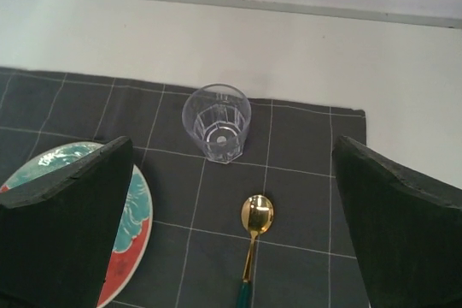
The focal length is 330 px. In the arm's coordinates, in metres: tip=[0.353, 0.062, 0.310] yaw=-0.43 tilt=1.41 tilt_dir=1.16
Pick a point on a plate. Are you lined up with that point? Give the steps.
Plate: at (136, 221)
Where the gripper would land, going straight down: (249, 239)
Gap right in the picture ≈ -0.141 m
Gap up in the picture ≈ 0.020 m
Picture right, in the arm's axes = (cos(yaw), sin(yaw)) = (cos(-0.43), sin(-0.43)) = (0.909, -0.417)
Picture up, in the arm's axes = (-sin(yaw), cos(yaw)) = (0.417, 0.909)
Move = gap right × picture right + gap up × picture up = -0.141 × (0.909, -0.417) + 0.020 × (0.417, 0.909) = (-0.120, 0.077) m
Goal = tip + move = (0.353, 0.062) + (-0.120, 0.077) = (0.233, 0.139) m
Distance to move = √((-0.120)² + 0.077²) = 0.143 m
Lined up (within 0.02 m)? 0.143 ≥ 0.02, so no
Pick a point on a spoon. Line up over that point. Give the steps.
Spoon: at (257, 210)
Where the gripper would land, going straight down: (249, 239)
Gap right in the picture ≈ 0.011 m
Gap up in the picture ≈ 0.031 m
Picture right, in the arm's axes = (cos(yaw), sin(yaw)) = (cos(-0.43), sin(-0.43)) = (0.909, -0.417)
Picture up, in the arm's axes = (-sin(yaw), cos(yaw)) = (0.417, 0.909)
Move = gap right × picture right + gap up × picture up = 0.011 × (0.909, -0.417) + 0.031 × (0.417, 0.909) = (0.023, 0.024) m
Goal = tip + move = (0.353, 0.062) + (0.023, 0.024) = (0.376, 0.086) m
Distance to move = √(0.023² + 0.024²) = 0.033 m
Already lined up (within 0.02 m)? 0.033 ≥ 0.02, so no
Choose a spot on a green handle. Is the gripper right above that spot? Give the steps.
Green handle: at (244, 297)
Where the gripper would land, going straight down: (249, 239)
Gap right in the picture ≈ -0.007 m
Gap up in the picture ≈ -0.064 m
Picture right, in the arm's axes = (cos(yaw), sin(yaw)) = (cos(-0.43), sin(-0.43)) = (0.909, -0.417)
Picture up, in the arm's axes = (-sin(yaw), cos(yaw)) = (0.417, 0.909)
Move = gap right × picture right + gap up × picture up = -0.007 × (0.909, -0.417) + (-0.064) × (0.417, 0.909) = (-0.033, -0.055) m
Goal = tip + move = (0.353, 0.062) + (-0.033, -0.055) = (0.320, 0.007) m
Distance to move = √((-0.033)² + (-0.055)²) = 0.064 m
Lined up (within 0.02 m)? 0.064 ≥ 0.02, so no
